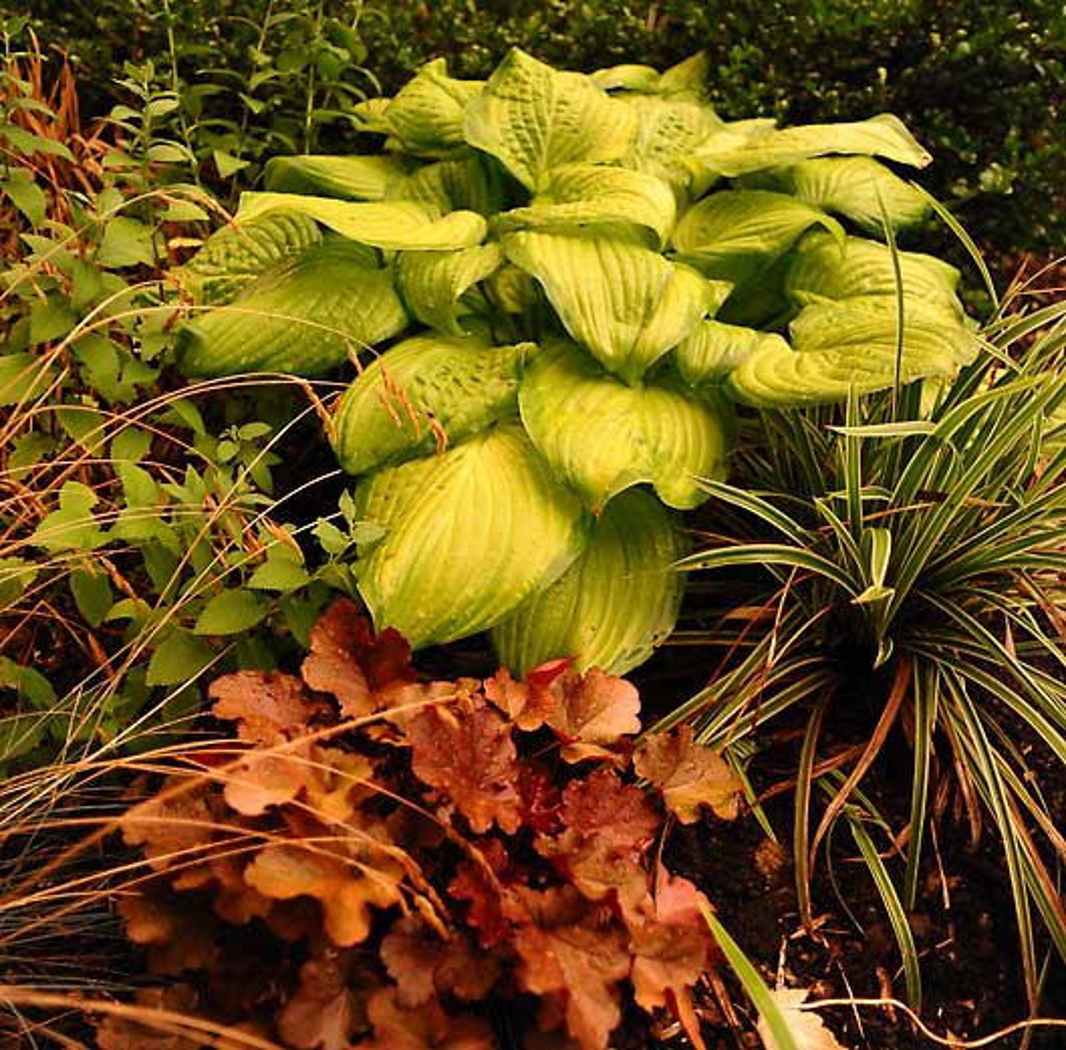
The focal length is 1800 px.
Distance of the hosta clump seen at (567, 329) relative to the chartreuse hosta leaf seen at (853, 353)? In m, please. Use a full sentence. Answer: The chartreuse hosta leaf seen at (853, 353) and the hosta clump seen at (567, 329) are 0.25 meters apart.
Which one is farther, camera-wise: pixel (333, 831) or the ribbed hosta leaf seen at (377, 220)? Use a full sentence. Answer: Of pixel (333, 831) and the ribbed hosta leaf seen at (377, 220), the one farther from the camera is the ribbed hosta leaf seen at (377, 220).
Depth estimate for the chartreuse hosta leaf seen at (853, 353), please. In m, please. Use a full sentence. Answer: The depth at the chartreuse hosta leaf seen at (853, 353) is 1.54 meters.
Please tell me the depth of the hosta clump seen at (567, 329) as seen from the camera. In m, please. Use a full sentence. Answer: The depth at the hosta clump seen at (567, 329) is 1.56 meters.
